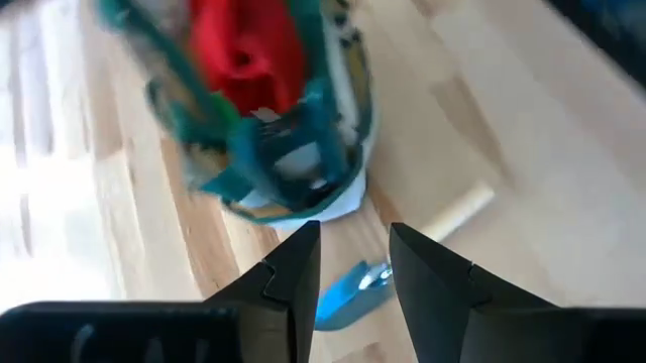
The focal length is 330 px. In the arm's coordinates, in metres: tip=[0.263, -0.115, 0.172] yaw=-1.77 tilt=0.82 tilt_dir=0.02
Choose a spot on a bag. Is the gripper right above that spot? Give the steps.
Bag: at (273, 131)
Spot straight below the gripper: (388, 296)
Gap right in the image ≈ -0.042 m
Gap up in the image ≈ 0.065 m
Image right, in the arm's axes = (cos(yaw), sin(yaw)) = (cos(-1.77), sin(-1.77)) = (-0.198, -0.980)
Image up, in the arm's axes = (-sin(yaw), cos(yaw)) = (0.980, -0.198)
Move = gap right × image right + gap up × image up = -0.042 × (-0.198, -0.980) + 0.065 × (0.980, -0.198) = (0.072, 0.028) m
Target = tip + move = (0.263, -0.115) + (0.072, 0.028) = (0.335, -0.087) m
Length of the move = √(0.072² + 0.028²) = 0.077 m
Lined up (within 0.02 m)? 0.077 ≥ 0.02, so no
